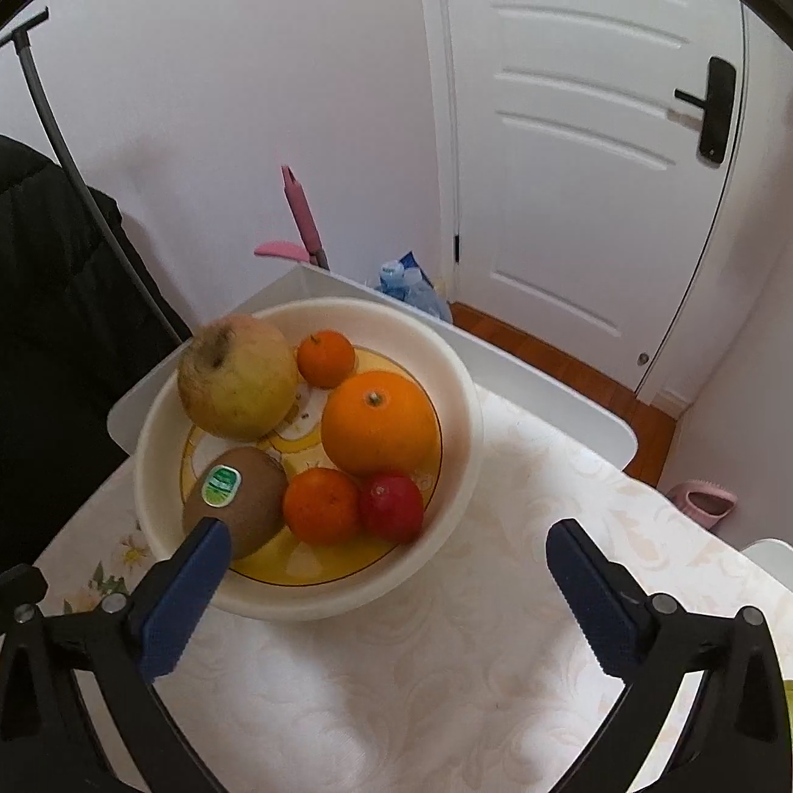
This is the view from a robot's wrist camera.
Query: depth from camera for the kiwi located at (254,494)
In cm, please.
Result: The kiwi located at (254,494) sits about 15.7 centimeters away.
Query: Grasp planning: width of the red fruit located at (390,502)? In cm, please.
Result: Somewhere near 2.7 centimeters.
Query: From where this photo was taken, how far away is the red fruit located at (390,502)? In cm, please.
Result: Looks like 14.9 centimeters.
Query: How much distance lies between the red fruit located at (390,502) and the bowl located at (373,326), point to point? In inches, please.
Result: 4.8 inches or so.
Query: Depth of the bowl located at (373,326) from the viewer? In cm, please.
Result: The bowl located at (373,326) sits about 22.9 centimeters away.
